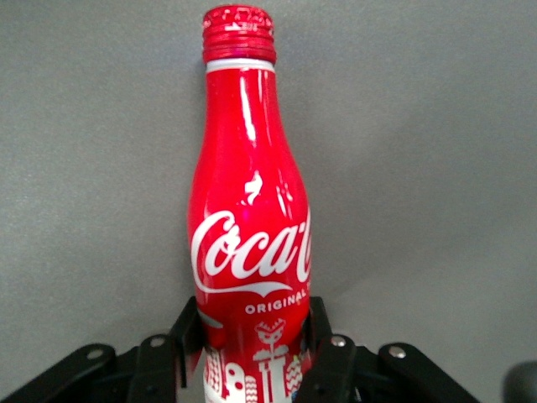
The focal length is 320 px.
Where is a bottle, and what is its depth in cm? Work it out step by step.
Position in the image: (248, 210)
Edge pixels: (189, 204), (307, 204)
Apparent size = 307 − 189 = 118 px
Real size ≈ 4.3 cm
Distance from the camera = focal length × real size ÷ apparent size = 320 × 4.3 ÷ 118 = 11.7 cm
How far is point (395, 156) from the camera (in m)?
0.17
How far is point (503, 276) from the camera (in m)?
0.20
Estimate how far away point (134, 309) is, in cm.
16.1
